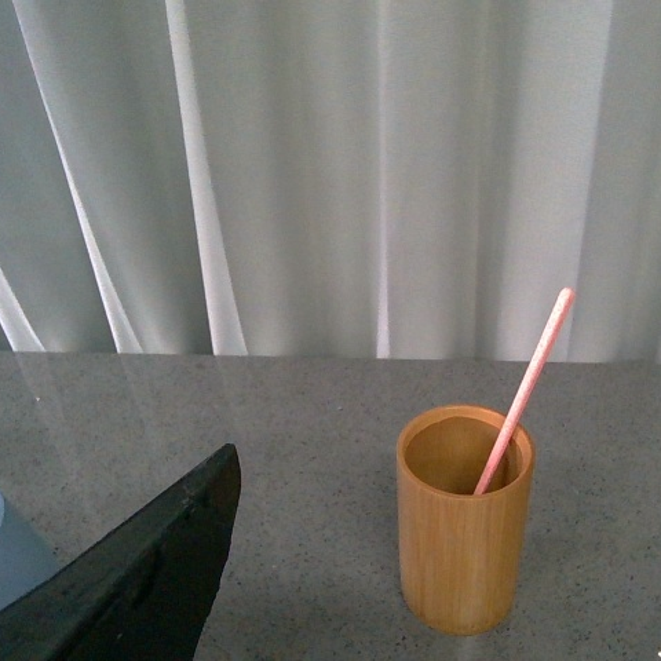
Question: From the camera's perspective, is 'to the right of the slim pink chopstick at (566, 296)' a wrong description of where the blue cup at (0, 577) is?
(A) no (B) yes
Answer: (B)

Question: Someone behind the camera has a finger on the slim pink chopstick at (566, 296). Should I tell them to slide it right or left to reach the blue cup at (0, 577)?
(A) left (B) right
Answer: (A)

